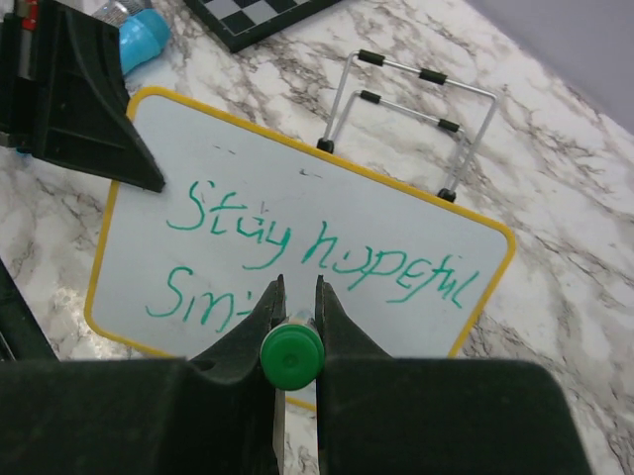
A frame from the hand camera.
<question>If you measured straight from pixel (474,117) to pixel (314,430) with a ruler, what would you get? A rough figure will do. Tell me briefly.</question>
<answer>Approximately 424 mm.</answer>
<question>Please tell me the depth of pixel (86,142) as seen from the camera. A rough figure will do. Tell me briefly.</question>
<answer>268 mm from the camera.</answer>
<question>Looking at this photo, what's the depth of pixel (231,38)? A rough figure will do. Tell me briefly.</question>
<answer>Close to 500 mm.</answer>
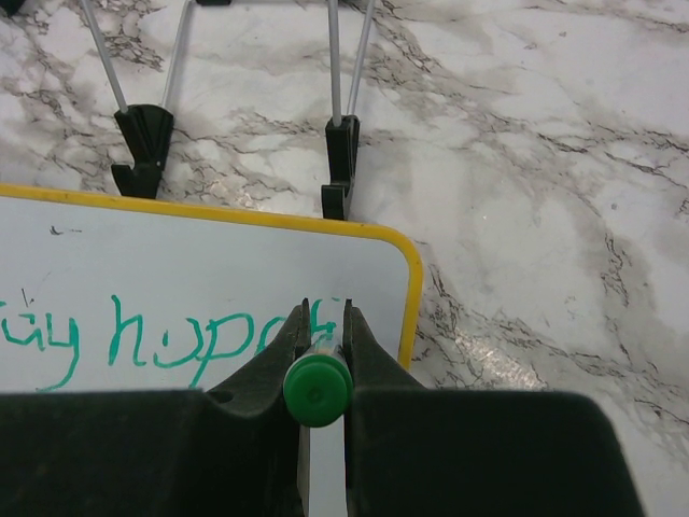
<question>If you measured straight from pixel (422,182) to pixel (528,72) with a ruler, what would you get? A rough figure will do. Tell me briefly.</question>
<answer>Approximately 100 mm.</answer>
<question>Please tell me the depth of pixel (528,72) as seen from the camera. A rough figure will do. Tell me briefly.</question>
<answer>273 mm from the camera.</answer>
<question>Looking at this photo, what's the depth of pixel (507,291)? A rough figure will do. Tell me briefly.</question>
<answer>Close to 250 mm.</answer>
